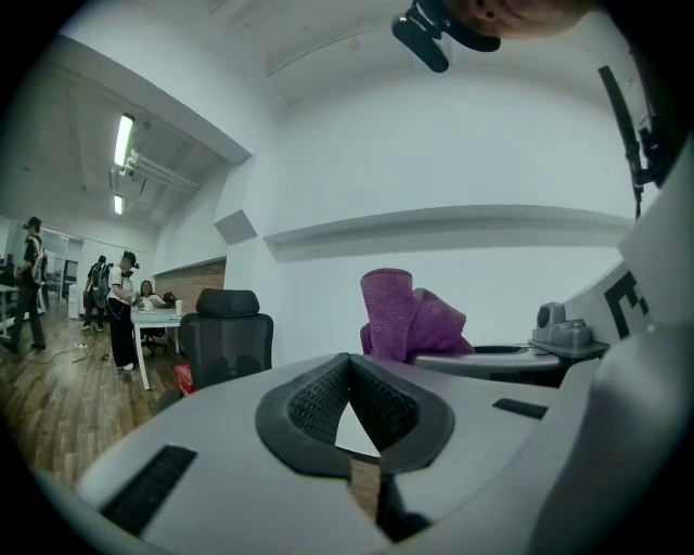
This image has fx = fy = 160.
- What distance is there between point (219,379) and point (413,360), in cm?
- 100.3 centimeters.
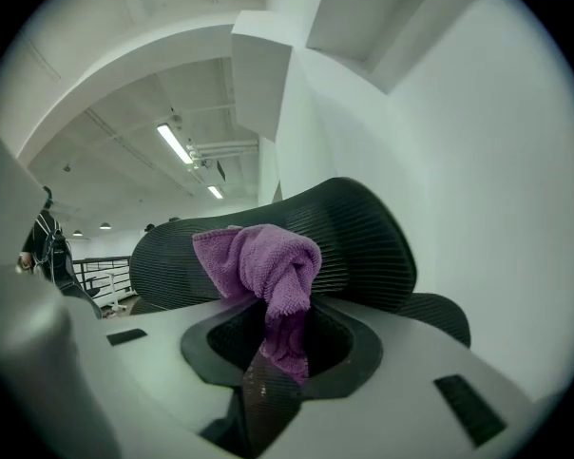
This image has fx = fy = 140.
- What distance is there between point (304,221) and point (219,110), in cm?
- 277.4 centimeters.
